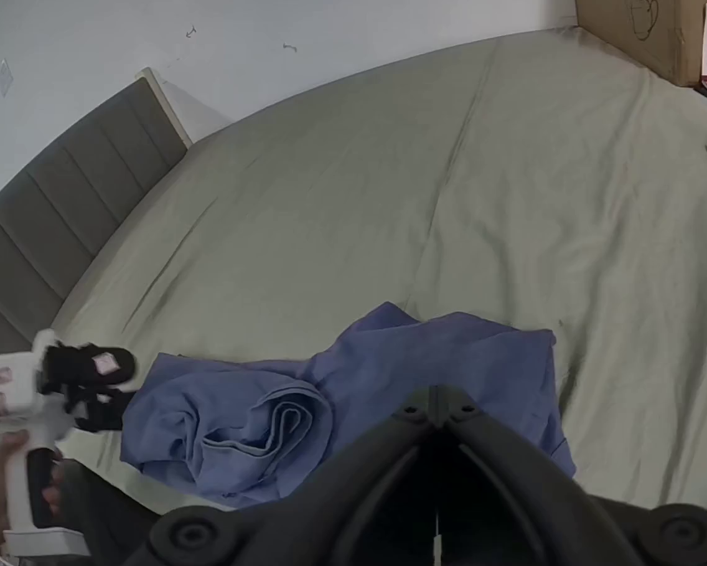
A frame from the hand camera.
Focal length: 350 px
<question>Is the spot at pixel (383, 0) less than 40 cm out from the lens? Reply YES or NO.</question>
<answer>NO</answer>
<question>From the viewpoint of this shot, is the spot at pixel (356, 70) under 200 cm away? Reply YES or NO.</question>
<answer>YES</answer>
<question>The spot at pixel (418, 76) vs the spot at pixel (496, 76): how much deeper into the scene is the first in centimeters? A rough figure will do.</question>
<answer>Around 16 cm</answer>
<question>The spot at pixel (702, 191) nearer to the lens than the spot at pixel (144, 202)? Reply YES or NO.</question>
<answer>YES</answer>
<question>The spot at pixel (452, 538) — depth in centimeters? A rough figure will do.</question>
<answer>Around 9 cm</answer>
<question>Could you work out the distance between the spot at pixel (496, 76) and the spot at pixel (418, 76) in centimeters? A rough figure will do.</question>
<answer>Around 22 cm</answer>
